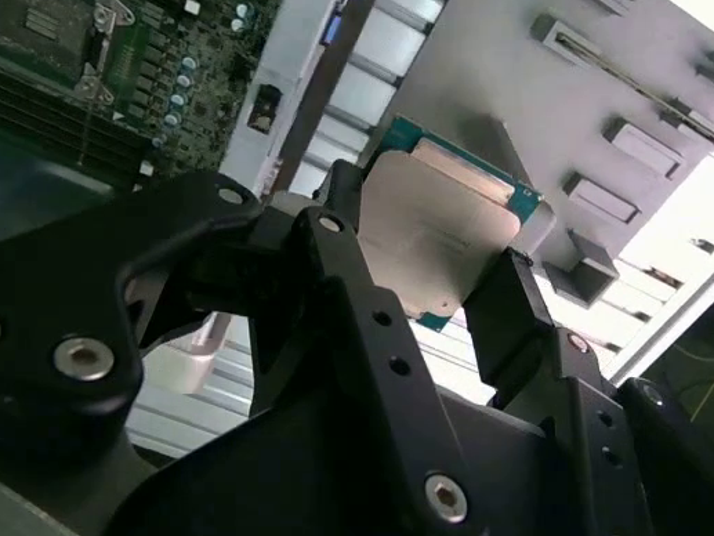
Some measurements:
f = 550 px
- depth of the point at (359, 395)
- About 7.3 cm from the camera.
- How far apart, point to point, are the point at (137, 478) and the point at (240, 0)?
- Looks like 33.2 cm.
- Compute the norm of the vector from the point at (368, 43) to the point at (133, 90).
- Approximately 15.9 cm.
